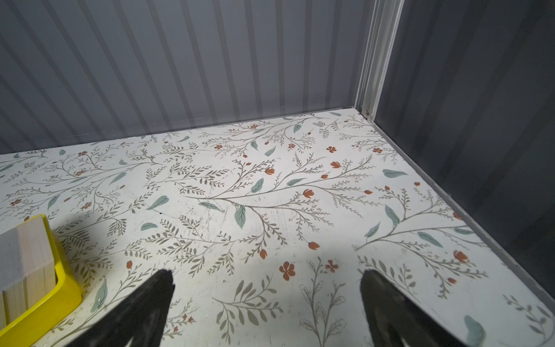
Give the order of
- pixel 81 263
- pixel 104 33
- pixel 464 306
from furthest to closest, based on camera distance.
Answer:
pixel 104 33 → pixel 81 263 → pixel 464 306

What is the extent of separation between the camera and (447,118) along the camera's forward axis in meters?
0.290

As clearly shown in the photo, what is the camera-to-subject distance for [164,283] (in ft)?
0.284

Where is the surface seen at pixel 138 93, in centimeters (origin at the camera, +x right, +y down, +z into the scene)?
(-28.8, -15.9, 43.0)

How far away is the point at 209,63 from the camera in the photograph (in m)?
0.409

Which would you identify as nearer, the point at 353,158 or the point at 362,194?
the point at 362,194

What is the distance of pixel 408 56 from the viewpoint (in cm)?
34.8

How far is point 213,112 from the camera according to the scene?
471mm

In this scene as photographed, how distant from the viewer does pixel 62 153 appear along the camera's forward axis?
41.0 centimetres

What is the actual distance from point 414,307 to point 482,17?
1.110 feet

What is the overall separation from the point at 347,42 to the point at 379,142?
0.215 metres

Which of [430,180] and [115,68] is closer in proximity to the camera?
[430,180]

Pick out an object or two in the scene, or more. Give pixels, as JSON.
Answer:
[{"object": "wooden block", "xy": [27, 260]}]

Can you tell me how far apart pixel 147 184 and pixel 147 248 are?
0.390ft

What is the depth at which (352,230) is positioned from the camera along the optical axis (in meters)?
0.229

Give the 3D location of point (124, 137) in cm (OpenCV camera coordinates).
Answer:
(-36.2, -7.7, 48.6)

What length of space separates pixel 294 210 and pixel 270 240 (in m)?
0.052

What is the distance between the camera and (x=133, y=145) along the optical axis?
41.2 cm
